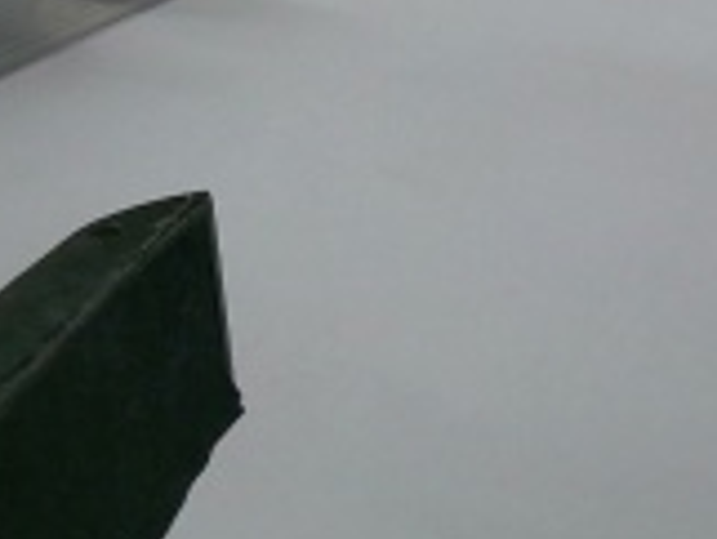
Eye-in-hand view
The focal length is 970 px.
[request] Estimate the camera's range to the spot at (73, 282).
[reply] It's roughly 85 mm from the lens.
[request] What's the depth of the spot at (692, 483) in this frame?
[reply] The spot at (692, 483) sits about 199 mm away.
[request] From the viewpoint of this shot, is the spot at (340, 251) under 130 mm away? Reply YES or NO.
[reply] NO.
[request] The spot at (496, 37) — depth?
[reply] The spot at (496, 37) sits about 383 mm away.
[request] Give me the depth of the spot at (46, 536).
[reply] That's 76 mm.
